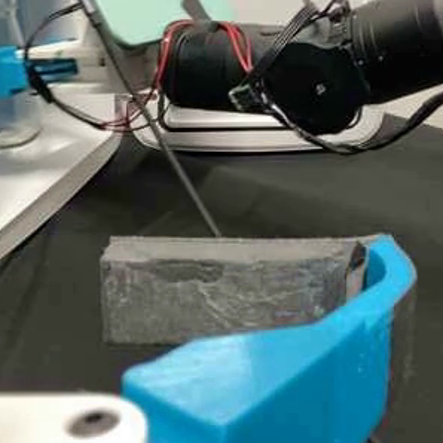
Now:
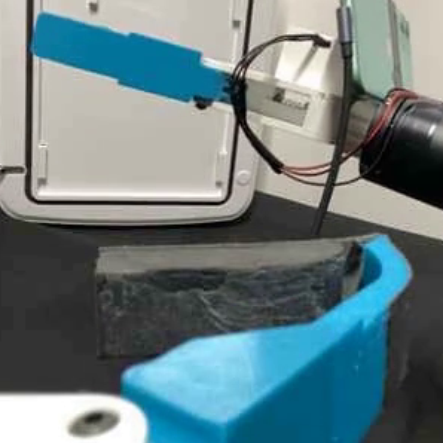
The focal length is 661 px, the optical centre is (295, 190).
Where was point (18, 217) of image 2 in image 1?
[151, 145]
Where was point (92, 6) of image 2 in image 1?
out of view
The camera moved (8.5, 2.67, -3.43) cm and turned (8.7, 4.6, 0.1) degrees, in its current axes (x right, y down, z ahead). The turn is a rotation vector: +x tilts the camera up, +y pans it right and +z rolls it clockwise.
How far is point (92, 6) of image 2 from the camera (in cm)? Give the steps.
In image 1: out of view, so can't triangulate
Depth ~ 63.8 cm
